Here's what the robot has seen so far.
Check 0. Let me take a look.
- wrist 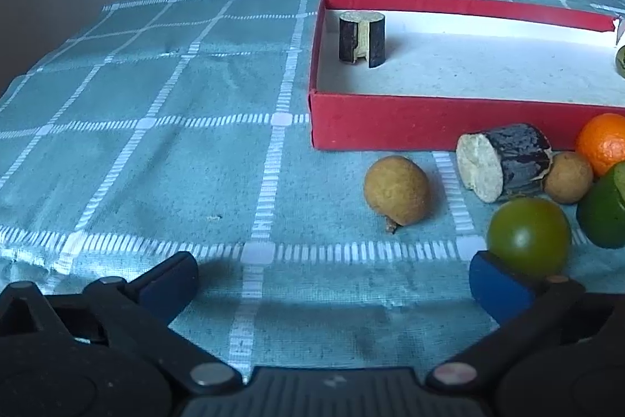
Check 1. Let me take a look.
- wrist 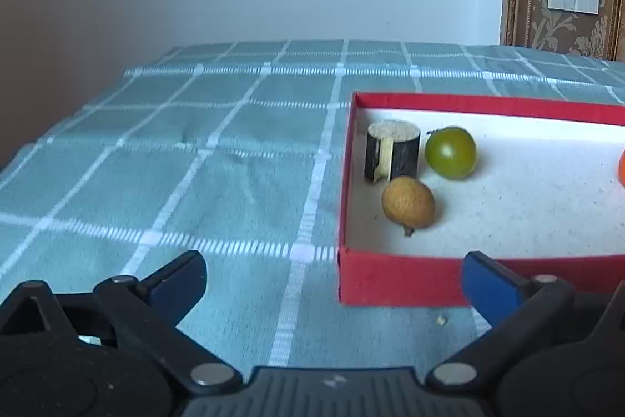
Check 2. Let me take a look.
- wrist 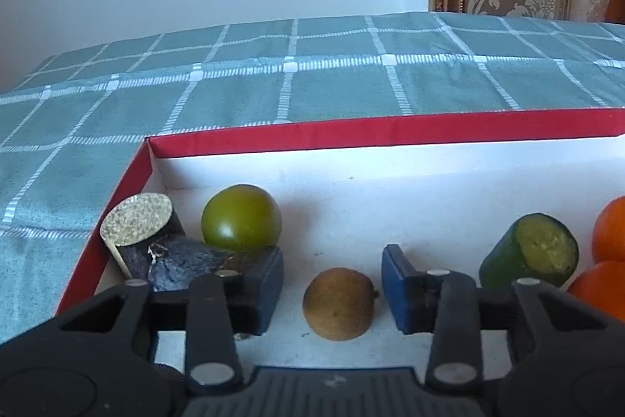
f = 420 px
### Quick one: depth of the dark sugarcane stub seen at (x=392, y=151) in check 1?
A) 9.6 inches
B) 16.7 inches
A

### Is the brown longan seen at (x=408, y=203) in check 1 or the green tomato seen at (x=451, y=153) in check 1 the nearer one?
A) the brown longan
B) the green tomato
A

